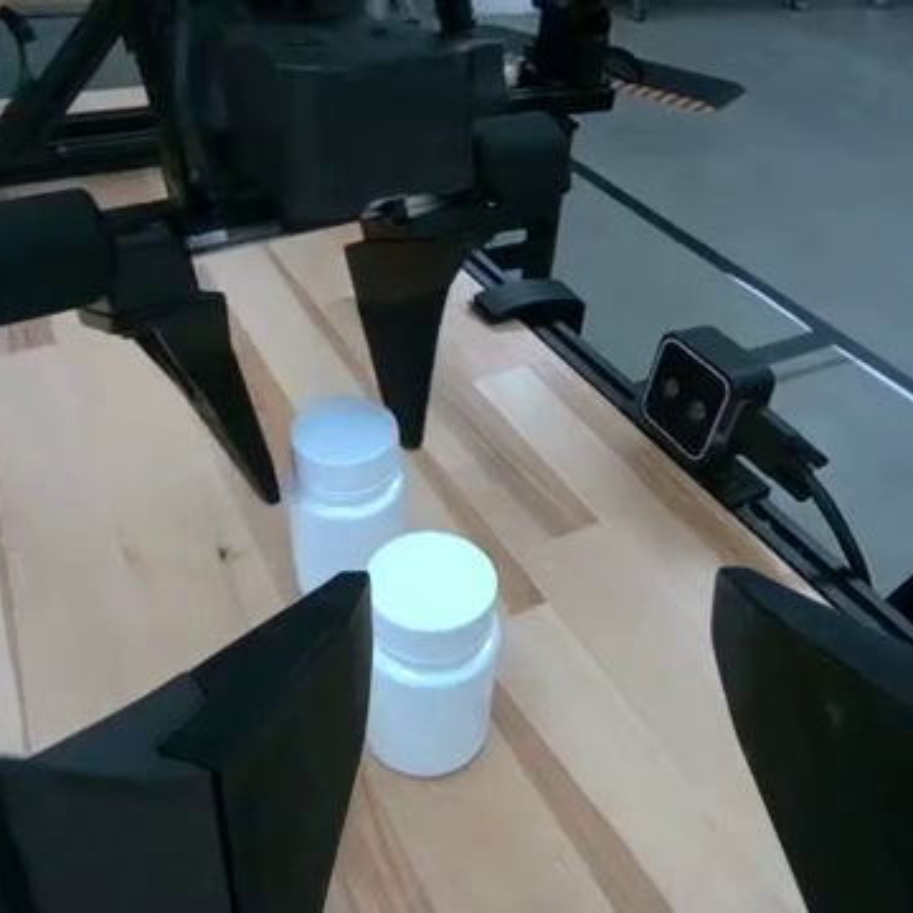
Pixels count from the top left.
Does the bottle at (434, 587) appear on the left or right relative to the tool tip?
left
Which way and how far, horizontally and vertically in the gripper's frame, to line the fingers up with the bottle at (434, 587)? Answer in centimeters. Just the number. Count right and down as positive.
[-2.2, 5.0]
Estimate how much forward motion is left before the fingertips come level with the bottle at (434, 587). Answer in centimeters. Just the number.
9.8
